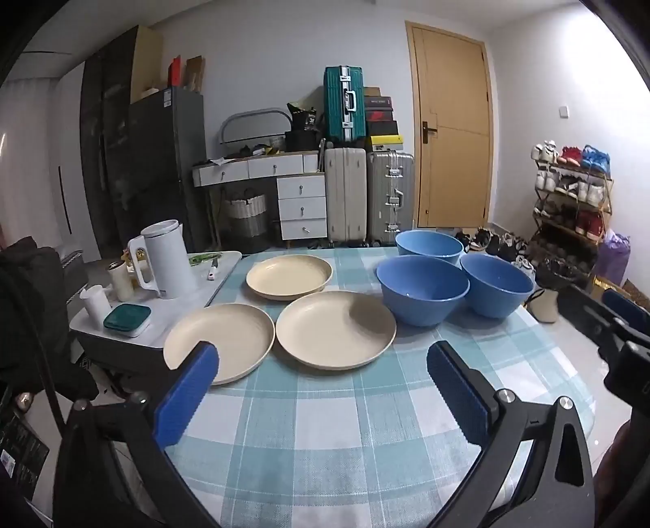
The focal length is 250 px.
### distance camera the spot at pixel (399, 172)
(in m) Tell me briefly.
The z-distance from the camera to the spot at pixel (399, 172) is 1.63 m.

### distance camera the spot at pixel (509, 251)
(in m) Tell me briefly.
The z-distance from the camera to the spot at pixel (509, 251) is 1.57 m.

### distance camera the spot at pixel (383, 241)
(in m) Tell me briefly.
The z-distance from the camera to the spot at pixel (383, 241) is 1.86 m.

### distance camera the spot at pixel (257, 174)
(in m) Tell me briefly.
The z-distance from the camera to the spot at pixel (257, 174) is 1.66 m.

